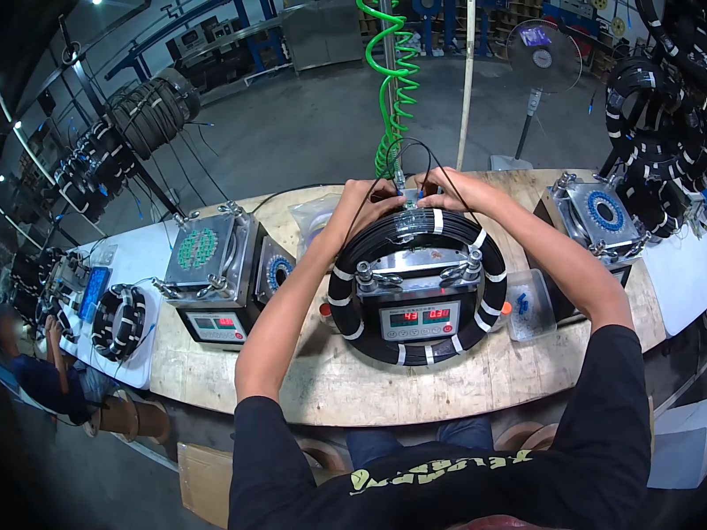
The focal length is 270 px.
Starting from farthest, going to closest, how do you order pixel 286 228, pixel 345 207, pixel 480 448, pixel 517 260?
pixel 286 228 > pixel 517 260 > pixel 480 448 > pixel 345 207

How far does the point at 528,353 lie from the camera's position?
0.543 meters

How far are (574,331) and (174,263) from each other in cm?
100.2

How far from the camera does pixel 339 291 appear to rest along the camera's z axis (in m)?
0.451

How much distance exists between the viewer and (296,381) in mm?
628

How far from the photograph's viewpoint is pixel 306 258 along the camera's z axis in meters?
0.401

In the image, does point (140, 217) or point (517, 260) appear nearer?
point (517, 260)

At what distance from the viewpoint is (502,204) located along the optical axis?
342 millimetres

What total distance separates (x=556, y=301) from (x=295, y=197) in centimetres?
84.9

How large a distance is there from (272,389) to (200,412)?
1.449m

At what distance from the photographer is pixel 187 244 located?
0.526 metres

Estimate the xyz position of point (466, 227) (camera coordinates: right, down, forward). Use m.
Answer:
(0.172, -0.055, 0.387)

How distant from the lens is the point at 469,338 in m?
0.469

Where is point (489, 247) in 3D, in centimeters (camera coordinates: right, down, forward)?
(22.1, -2.5, 40.3)

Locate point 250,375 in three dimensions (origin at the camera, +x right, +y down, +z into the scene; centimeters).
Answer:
(-14.3, 15.3, 33.3)

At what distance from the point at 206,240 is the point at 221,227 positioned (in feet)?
0.145

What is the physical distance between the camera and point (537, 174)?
782 millimetres

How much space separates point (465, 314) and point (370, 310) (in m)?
0.188

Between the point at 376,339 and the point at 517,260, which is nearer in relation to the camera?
the point at 376,339

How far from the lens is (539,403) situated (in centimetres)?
91.3

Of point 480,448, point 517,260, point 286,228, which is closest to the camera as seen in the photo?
point 480,448

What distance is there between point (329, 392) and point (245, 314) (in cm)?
26.8

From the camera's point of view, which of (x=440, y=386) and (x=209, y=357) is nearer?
(x=440, y=386)
